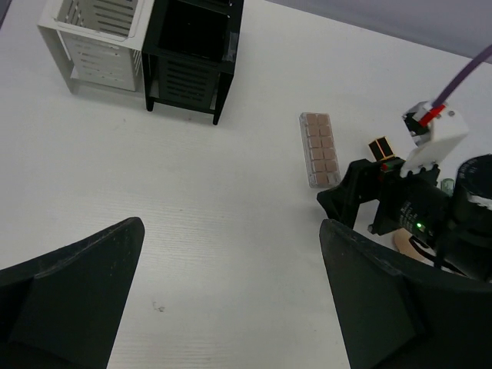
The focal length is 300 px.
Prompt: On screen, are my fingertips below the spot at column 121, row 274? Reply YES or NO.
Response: NO

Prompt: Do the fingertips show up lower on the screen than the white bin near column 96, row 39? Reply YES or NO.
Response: YES

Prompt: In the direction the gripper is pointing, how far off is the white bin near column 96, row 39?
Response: around 249 millimetres

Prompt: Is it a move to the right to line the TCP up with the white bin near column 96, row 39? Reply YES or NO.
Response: NO

